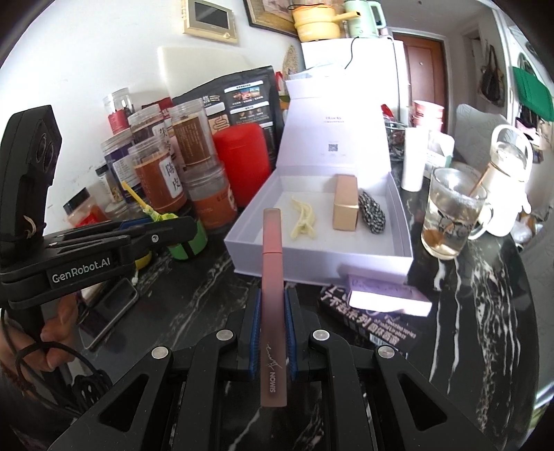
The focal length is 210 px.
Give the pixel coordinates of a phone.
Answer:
[111, 312]

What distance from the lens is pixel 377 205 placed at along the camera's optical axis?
0.302 metres

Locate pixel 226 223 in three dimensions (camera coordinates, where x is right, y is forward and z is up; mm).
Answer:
(-81, 367, 23)

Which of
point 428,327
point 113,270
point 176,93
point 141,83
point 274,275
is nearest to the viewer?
point 113,270

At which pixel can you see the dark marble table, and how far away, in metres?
(194, 295), 0.273 metres

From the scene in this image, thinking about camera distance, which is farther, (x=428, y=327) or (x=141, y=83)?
(x=141, y=83)

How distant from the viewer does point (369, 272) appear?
21.4 cm

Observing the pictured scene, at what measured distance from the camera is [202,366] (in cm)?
6.1

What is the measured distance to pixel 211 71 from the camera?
1.482 feet

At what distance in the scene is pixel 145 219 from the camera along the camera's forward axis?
0.153 meters

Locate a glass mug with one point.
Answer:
[450, 215]

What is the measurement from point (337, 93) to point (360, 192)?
10.29 inches

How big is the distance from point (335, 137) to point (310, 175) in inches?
3.91

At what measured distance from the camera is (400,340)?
0.447 ft

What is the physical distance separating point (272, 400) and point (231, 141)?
0.357 metres

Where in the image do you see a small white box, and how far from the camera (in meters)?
(388, 298), 0.169 meters

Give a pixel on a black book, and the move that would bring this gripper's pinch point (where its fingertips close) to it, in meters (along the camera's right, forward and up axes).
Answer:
(374, 330), offset (0.087, 0.028, -0.044)

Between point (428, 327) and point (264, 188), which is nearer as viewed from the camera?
point (428, 327)

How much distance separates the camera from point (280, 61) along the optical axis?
74.4 cm

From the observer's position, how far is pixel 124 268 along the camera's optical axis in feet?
0.283

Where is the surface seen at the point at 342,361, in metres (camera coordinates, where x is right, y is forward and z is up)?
(0.024, 0.062, -0.043)

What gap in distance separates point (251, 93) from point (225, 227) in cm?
30.0

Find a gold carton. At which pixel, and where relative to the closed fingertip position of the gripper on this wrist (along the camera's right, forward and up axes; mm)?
(346, 203), offset (105, 160, 84)
